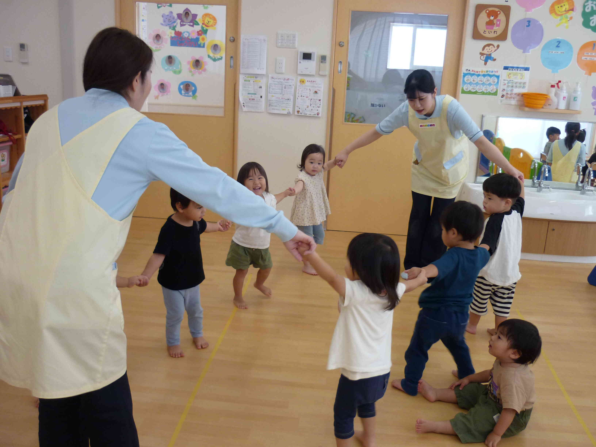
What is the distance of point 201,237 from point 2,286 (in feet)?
10.0

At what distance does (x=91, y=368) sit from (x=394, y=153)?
3525 millimetres

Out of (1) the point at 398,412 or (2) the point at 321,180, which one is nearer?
(1) the point at 398,412

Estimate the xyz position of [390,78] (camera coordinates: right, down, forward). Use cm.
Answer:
(78, -122, 425)

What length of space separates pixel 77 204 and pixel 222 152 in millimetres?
3493

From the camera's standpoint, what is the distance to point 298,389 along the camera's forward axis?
2.16m

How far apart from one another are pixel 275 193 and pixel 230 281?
1.34 meters

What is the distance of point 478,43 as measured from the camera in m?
4.07

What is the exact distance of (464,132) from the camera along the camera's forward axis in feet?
9.23

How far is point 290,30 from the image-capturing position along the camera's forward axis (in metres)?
4.20

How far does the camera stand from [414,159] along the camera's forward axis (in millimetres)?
3213

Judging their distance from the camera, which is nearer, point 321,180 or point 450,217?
point 450,217

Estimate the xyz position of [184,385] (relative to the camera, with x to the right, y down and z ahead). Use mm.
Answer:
(-487, 693, 2154)

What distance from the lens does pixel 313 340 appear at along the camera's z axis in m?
2.58

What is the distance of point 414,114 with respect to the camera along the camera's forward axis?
2.93m

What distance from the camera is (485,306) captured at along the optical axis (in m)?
2.68

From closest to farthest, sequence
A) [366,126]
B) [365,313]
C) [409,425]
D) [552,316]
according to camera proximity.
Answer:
[365,313]
[409,425]
[552,316]
[366,126]

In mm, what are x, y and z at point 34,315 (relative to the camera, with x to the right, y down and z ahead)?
(-586, 204, 1122)

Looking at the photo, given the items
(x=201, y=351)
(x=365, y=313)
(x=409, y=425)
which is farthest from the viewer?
(x=201, y=351)

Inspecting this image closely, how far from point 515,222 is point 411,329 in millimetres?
797

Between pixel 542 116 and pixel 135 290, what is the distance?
3.46 metres

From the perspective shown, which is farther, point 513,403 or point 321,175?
point 321,175

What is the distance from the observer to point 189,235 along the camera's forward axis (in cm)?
224
